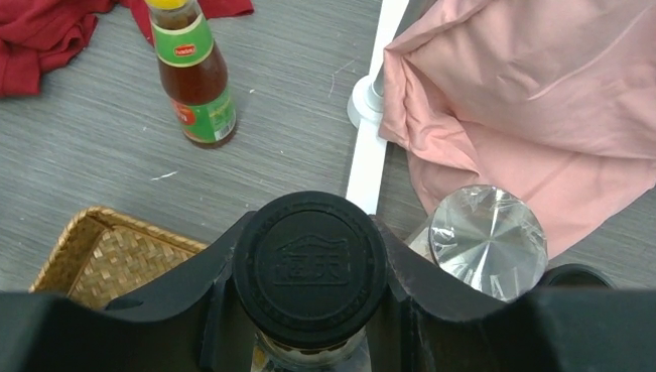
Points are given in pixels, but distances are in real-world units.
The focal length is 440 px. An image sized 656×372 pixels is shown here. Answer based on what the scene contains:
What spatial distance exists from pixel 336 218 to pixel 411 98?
0.884 ft

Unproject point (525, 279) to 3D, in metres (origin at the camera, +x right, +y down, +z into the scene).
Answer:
(0.110, 0.052, 0.245)

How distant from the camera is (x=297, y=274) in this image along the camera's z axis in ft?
0.29

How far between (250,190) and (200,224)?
5.5cm

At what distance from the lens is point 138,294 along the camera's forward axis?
79 millimetres

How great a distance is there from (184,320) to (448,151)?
1.066 ft

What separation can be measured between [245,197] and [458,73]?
217 millimetres

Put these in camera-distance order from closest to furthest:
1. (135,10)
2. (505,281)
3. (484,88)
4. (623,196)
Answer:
(505,281), (484,88), (623,196), (135,10)

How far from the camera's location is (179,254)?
380 millimetres

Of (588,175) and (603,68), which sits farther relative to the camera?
(588,175)

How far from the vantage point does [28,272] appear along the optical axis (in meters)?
0.36

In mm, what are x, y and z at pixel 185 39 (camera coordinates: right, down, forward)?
(-95, -97, 284)

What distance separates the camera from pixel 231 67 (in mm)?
454

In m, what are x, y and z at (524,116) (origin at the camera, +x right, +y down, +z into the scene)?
(0.140, -0.050, 0.312)

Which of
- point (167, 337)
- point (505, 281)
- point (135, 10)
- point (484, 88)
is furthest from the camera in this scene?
point (135, 10)

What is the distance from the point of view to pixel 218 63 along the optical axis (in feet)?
1.07

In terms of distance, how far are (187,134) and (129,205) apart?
0.08 m

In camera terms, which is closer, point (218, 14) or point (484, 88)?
point (484, 88)

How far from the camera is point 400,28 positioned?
0.33 metres

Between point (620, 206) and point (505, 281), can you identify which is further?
point (620, 206)

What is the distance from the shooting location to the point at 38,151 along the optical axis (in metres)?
0.40

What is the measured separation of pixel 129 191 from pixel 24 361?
397mm

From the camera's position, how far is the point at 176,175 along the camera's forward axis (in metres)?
0.41
